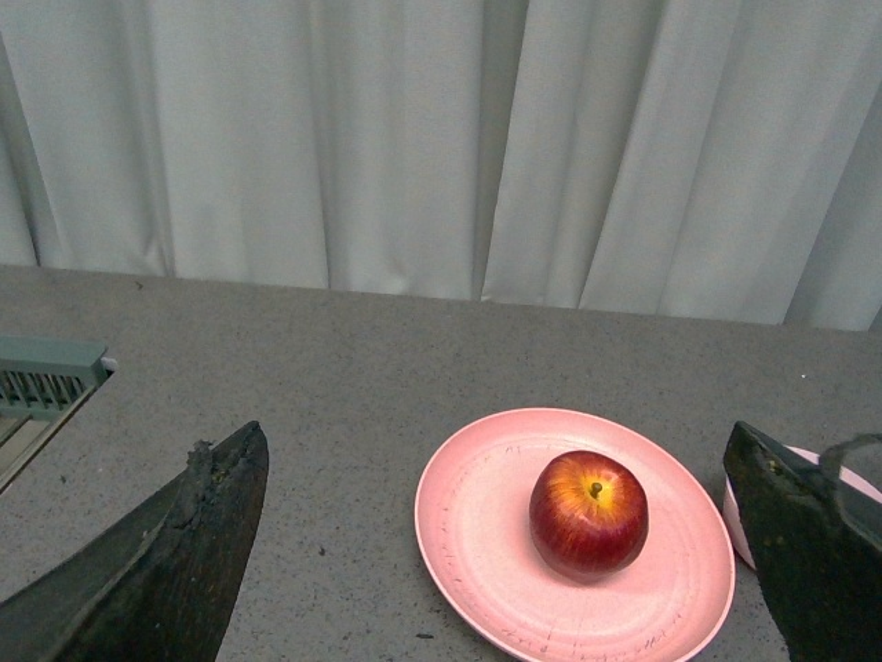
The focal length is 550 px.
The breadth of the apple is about seventy-six millimetres.
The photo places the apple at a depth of three hundred forty-four millimetres.
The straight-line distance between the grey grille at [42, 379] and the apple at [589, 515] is five hundred eighty-two millimetres.
